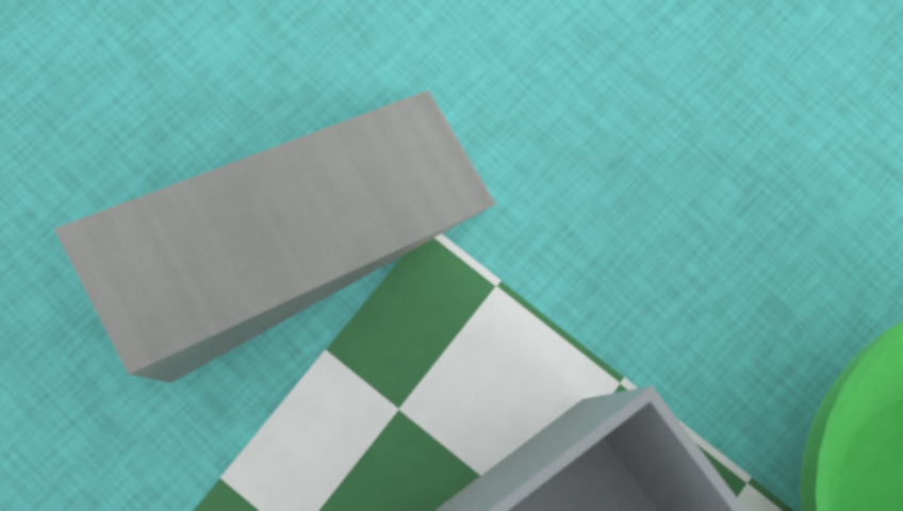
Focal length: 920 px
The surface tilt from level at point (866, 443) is 8 degrees.
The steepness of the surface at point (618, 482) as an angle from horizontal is 0 degrees.
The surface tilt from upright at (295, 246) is 69 degrees.
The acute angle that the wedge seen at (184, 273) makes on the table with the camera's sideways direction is 30 degrees.
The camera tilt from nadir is 11 degrees.
